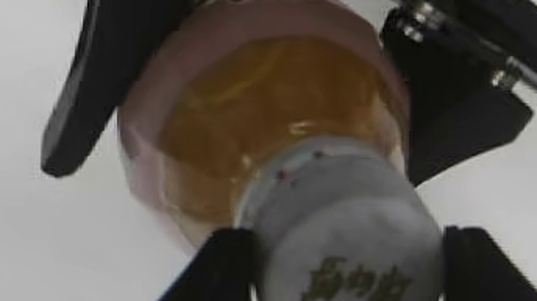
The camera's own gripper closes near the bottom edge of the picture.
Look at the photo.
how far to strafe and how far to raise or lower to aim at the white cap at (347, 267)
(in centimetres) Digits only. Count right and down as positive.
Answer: (-0.1, -0.9)
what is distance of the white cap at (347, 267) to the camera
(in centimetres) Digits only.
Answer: 11.1
